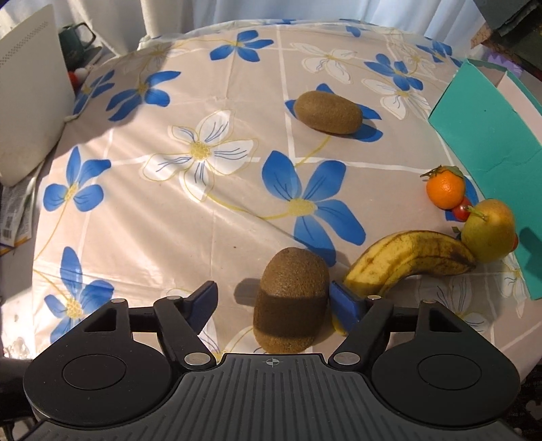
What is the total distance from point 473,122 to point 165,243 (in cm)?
34.2

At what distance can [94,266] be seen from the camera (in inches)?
7.02

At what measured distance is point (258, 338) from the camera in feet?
0.487

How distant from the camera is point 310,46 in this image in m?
0.319

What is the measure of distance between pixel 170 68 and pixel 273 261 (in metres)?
0.304

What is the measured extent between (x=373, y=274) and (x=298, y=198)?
9.0 cm

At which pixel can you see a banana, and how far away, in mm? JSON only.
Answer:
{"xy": [410, 259], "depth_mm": 161}

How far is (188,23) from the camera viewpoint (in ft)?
1.154

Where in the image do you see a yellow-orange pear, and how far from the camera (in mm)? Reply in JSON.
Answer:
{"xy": [490, 231], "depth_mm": 155}

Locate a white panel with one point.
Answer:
(30, 101)

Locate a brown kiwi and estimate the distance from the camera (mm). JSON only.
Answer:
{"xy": [291, 302], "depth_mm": 145}

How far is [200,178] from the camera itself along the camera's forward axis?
215mm

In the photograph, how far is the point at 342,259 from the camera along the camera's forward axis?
0.193 meters

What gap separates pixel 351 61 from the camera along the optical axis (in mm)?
309

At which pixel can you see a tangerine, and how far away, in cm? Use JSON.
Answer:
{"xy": [445, 188], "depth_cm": 19.1}

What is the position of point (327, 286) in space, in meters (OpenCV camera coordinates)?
(0.035, 0.039, 0.154)

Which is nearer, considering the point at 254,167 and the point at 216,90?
the point at 254,167

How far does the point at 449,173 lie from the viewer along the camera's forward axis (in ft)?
0.617

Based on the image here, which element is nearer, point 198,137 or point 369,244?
point 369,244

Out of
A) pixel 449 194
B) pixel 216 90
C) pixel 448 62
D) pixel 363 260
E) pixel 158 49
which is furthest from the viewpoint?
pixel 448 62

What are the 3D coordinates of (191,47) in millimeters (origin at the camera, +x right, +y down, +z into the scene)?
(-123, -272, 307)

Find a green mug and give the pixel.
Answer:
(76, 41)

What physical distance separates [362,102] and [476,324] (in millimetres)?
280
